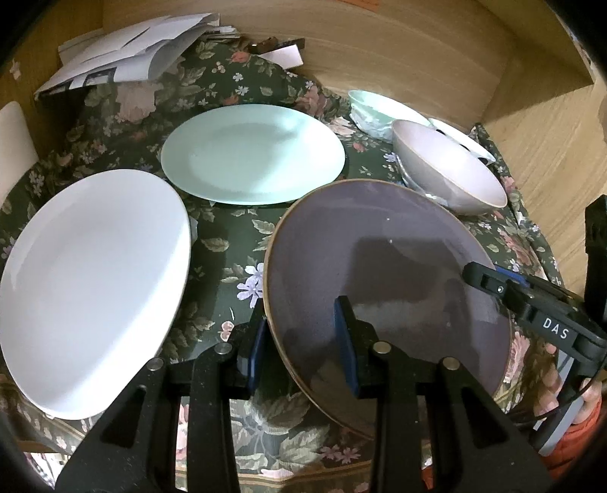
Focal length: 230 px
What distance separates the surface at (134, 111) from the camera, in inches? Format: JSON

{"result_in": 7.0}

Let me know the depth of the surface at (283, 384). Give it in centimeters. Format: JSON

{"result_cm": 10.3}

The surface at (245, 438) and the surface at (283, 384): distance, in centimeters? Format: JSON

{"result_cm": 3.9}

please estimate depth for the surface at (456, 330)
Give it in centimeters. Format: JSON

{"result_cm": 13.7}

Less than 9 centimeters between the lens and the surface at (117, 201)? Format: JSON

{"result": false}

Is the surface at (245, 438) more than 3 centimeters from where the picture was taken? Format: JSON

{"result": true}

